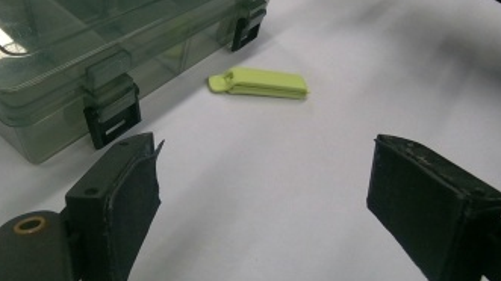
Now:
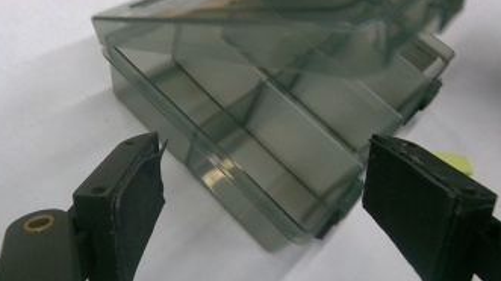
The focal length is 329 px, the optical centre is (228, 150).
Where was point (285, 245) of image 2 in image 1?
[61, 159]
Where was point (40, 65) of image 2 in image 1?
out of view
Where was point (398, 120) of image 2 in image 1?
[188, 20]
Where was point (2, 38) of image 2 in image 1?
out of view
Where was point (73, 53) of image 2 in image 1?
out of view
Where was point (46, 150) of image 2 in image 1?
out of view
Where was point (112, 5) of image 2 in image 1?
out of view
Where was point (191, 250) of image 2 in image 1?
out of view
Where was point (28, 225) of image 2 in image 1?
on the gripper
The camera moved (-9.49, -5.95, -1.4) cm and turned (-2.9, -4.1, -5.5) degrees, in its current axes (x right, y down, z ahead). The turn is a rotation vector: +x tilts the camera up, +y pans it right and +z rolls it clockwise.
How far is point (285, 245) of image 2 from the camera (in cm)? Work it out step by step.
Same point in image 1: (61, 159)
Lens distortion: small
Without the rotation = (61, 159) rotated by (2.9, 4.1, 5.5) degrees = (90, 128)
Parallax in x = 90 − 285 = -195 px
Pixels from centre = 90 − 228 = -138 px
Depth = (focal length × move right − pixels from centre × move ahead) ÷ parallax = (329 × (-9.49) − (-138) × (-1.4)) ÷ (-195) = (-3122.21 − 193.2) ÷ (-195) = -3315.41 ÷ (-195) = 17.0 cm
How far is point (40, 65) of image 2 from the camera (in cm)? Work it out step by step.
Same point in image 1: out of view, so can't triangulate
Depth ≈ 18.5 cm
